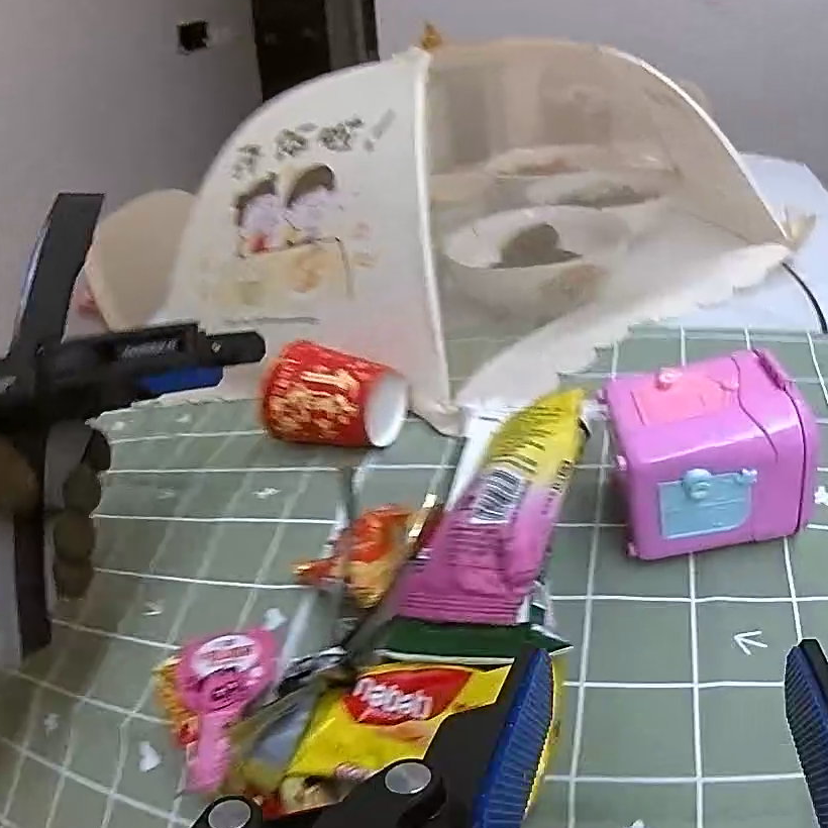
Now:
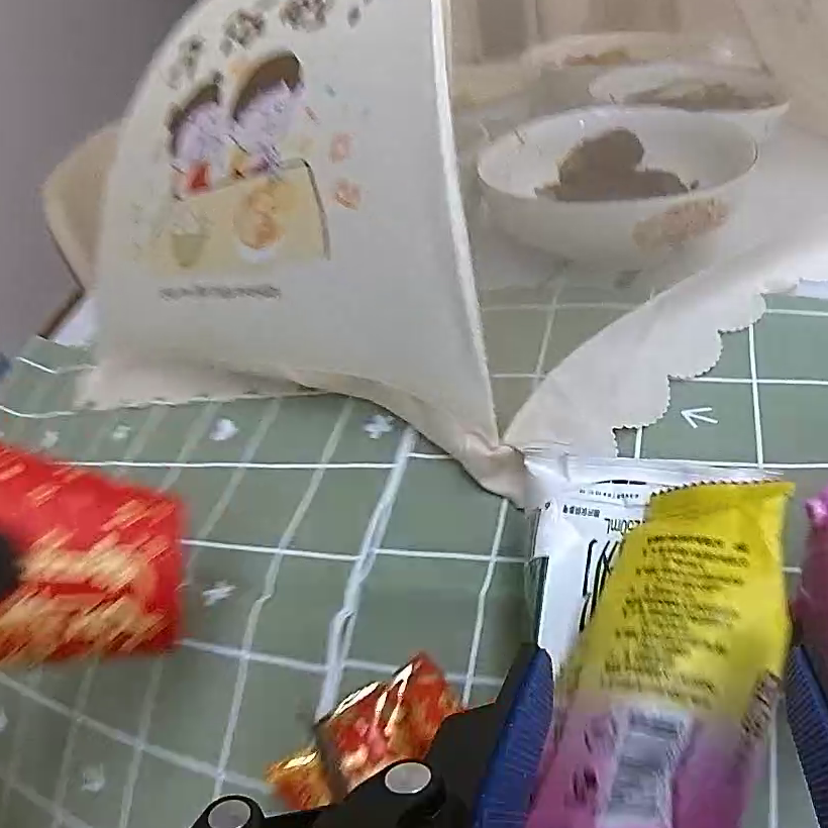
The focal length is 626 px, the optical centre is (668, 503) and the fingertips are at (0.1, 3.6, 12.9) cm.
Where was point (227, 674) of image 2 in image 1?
[269, 533]
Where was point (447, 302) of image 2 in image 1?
[423, 325]
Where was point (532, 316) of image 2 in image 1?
[478, 343]
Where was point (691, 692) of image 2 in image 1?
[524, 464]
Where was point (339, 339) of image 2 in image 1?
[356, 349]
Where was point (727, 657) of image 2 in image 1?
[544, 450]
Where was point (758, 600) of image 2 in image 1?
[564, 429]
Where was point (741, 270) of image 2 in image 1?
[615, 308]
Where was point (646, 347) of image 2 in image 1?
[545, 356]
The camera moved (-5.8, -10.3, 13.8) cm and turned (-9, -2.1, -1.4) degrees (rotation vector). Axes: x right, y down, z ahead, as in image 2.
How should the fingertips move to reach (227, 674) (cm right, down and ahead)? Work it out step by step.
In image 1: (269, 533)
Lens distortion: too large to triangulate
Depth ~ 18.9 cm
Right of the camera ~ -16.9 cm
Down from the camera ~ 6.5 cm
From the fingertips = (right, down, depth) - fingertips = (-16.9, 6.5, 18.9) - (0.1, 3.6, 12.9) = (-17.0, 2.9, 6.0) cm
Between the fingers? no
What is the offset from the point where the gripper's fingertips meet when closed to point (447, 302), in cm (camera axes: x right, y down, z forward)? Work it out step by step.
In image 1: (423, 325)
Lens distortion: too large to triangulate
Depth ~ 22.2 cm
Right of the camera ~ -8.5 cm
Down from the camera ~ -7.8 cm
From the fingertips = (right, down, depth) - fingertips = (-8.5, -7.8, 22.2) - (0.1, 3.6, 12.9) = (-8.6, -11.4, 9.3) cm
Between the fingers? no
